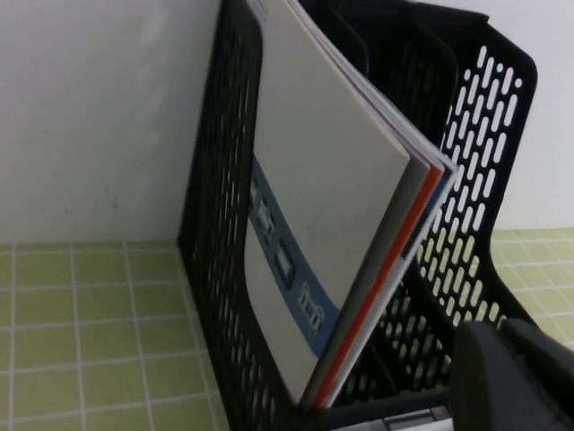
1. In this image, which is closer: the surface at (292, 255) or the surface at (386, 281)?
surface at (386, 281)
2. What's the depth to the thin white book seen at (332, 224), in mm? Digits only.
284
3. depth from camera for the surface at (466, 189)
(Unit: mm) Digits only.
525
